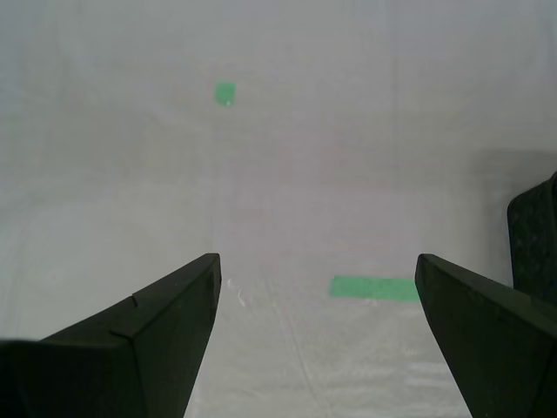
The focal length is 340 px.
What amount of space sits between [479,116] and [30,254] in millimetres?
456

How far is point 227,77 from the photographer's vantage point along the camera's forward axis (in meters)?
0.35

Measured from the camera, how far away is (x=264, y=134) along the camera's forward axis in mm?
337

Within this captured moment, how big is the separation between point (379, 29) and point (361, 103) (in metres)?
0.09

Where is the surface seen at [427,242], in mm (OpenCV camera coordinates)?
(132, 27, 316)

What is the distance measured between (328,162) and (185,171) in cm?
13.8

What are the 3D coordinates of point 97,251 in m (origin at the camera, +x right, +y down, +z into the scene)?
(-0.172, 0.035, 0.309)

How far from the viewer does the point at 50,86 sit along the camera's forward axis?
34.3cm

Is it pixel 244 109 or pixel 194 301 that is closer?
pixel 194 301

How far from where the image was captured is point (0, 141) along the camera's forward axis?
0.33m

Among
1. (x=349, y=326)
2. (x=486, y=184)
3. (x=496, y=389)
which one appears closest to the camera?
(x=496, y=389)

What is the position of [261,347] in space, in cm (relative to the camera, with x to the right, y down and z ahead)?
(-2.1, 11.5, 29.2)

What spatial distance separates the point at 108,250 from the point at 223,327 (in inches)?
4.99

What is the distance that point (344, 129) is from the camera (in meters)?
0.34

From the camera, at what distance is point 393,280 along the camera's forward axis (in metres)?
0.31

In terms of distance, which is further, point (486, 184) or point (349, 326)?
point (486, 184)

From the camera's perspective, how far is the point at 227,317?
0.973ft

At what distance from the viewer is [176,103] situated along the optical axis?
0.34 m

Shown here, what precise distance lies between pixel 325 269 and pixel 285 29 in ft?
0.84

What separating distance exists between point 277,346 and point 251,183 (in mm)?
148

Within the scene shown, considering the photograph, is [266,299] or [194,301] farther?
[266,299]

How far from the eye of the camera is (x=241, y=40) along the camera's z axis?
359mm

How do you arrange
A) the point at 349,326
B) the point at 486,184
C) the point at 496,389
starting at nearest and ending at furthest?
the point at 496,389
the point at 349,326
the point at 486,184
